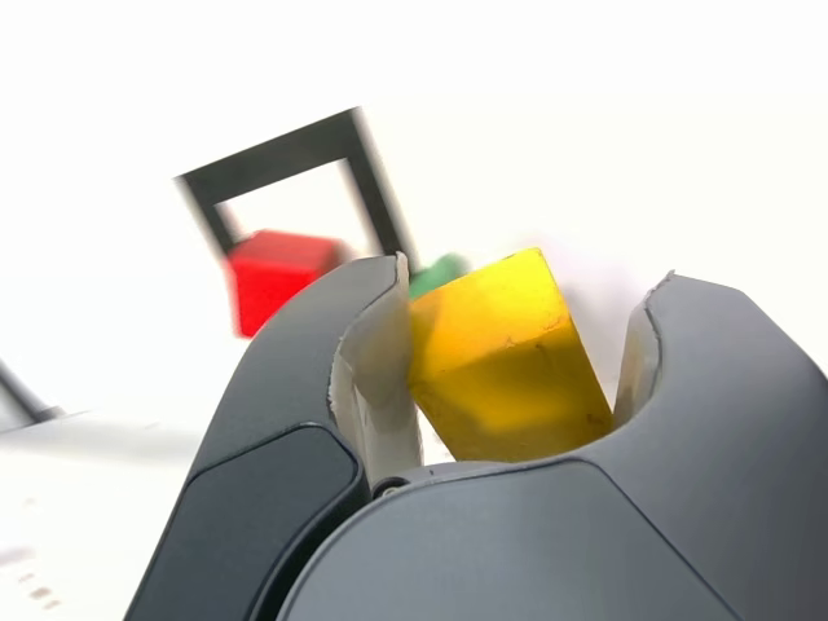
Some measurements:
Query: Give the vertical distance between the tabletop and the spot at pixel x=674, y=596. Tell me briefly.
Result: Its height is 19.6 cm.
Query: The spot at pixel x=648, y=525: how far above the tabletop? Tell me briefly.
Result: It's 18.8 cm up.
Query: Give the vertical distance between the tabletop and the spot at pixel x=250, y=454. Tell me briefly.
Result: It's 17.7 cm up.
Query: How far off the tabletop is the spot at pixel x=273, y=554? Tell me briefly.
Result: It's 19.1 cm up.
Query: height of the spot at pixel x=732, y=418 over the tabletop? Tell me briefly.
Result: Its height is 17.3 cm.
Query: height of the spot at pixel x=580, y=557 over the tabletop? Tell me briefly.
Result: Its height is 19.2 cm.
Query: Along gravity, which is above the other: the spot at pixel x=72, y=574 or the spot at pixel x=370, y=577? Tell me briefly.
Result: The spot at pixel x=370, y=577 is higher.
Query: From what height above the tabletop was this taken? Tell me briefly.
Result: It's 22.7 cm up.
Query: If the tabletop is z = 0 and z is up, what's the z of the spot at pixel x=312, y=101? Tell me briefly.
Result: Its height is 0.0 cm.
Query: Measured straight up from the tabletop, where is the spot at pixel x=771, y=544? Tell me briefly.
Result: It's 19.0 cm up.
